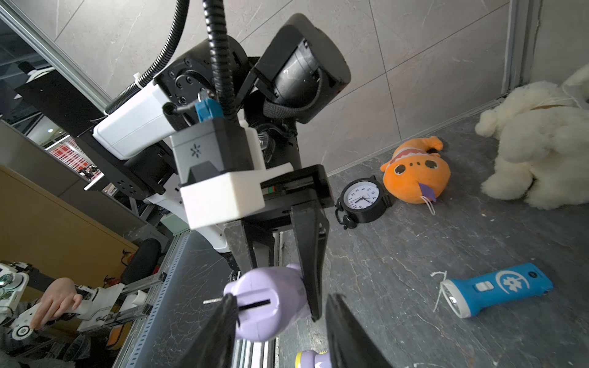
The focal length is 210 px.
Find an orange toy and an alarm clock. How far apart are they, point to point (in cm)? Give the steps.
Orange toy: pixel (416, 171), depth ≈ 40.5 cm
Alarm clock: pixel (365, 201), depth ≈ 49.4 cm
Gap across the image ≈ 9.0 cm
Depth gap = 49.4 - 40.5 = 8.9 cm
Straight-line distance = sqrt(gap across the image^2 + depth gap^2) = sqrt(9.0^2 + 8.9^2) = 12.7 cm
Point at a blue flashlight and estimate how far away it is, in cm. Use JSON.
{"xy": [516, 282], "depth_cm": 27.9}
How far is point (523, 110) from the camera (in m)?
0.371
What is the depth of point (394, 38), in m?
0.506
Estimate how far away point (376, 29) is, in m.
0.496
